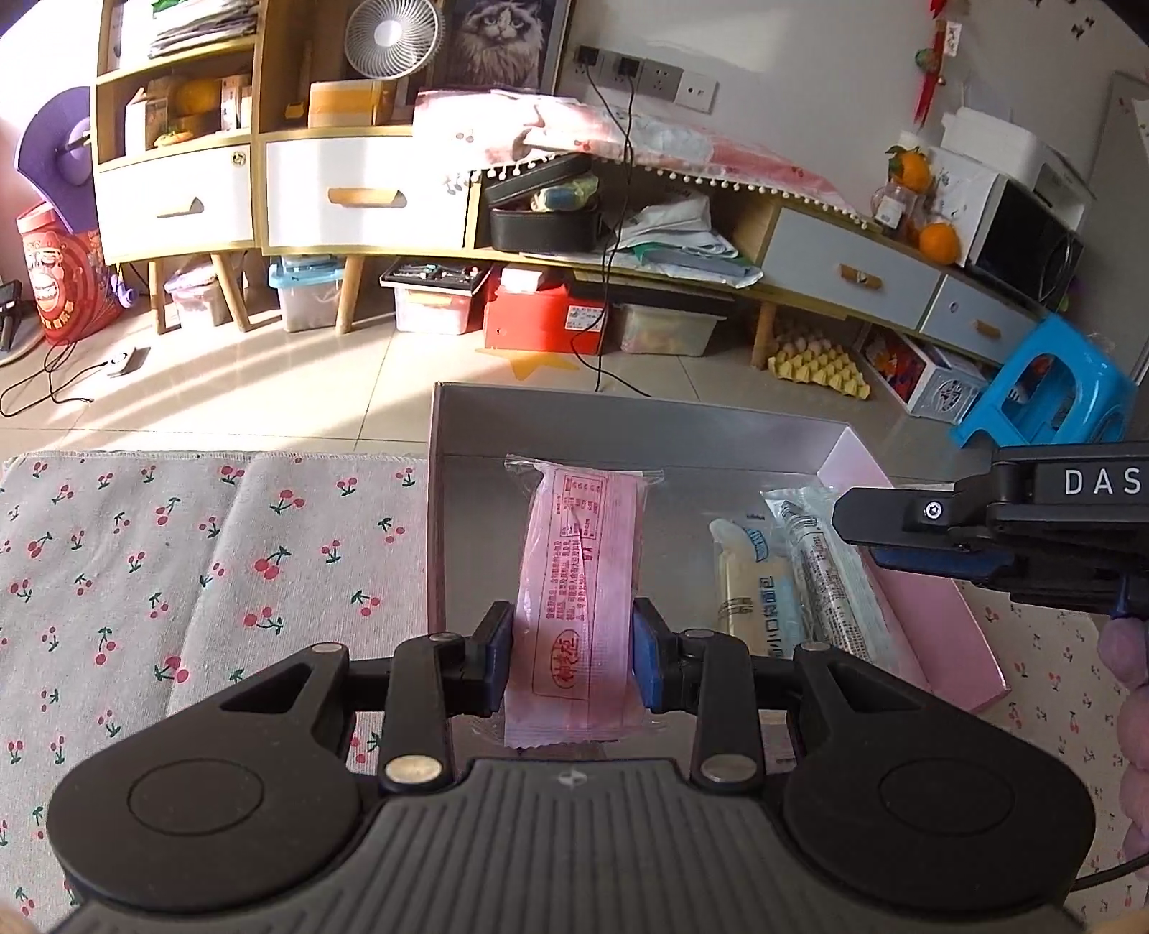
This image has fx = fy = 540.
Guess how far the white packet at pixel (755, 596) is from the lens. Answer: 21.3 centimetres
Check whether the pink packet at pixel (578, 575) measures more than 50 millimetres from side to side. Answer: nope
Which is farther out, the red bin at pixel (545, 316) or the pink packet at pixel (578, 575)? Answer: the red bin
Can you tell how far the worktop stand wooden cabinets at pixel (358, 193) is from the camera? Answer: 74.2 centimetres
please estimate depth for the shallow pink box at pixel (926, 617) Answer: 23.5 centimetres
